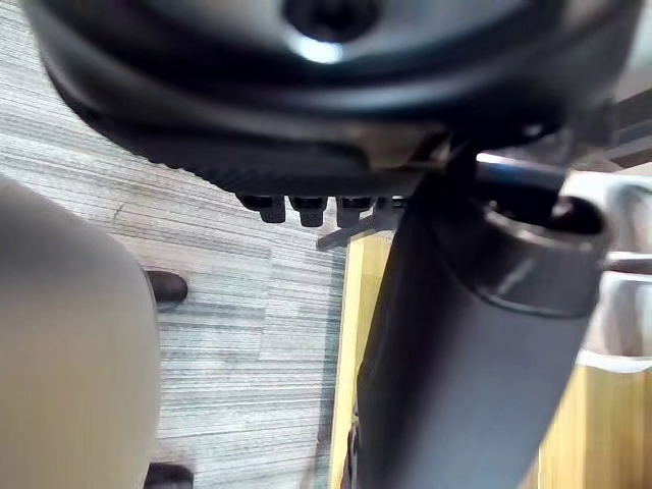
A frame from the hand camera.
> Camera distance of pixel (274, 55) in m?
0.043 m.
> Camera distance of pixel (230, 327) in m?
0.550 m.
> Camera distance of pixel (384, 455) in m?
0.061 m.
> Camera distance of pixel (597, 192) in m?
0.252 m.
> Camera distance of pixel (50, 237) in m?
0.164 m.
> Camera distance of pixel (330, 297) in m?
0.642 m.
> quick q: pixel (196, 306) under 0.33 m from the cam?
No.
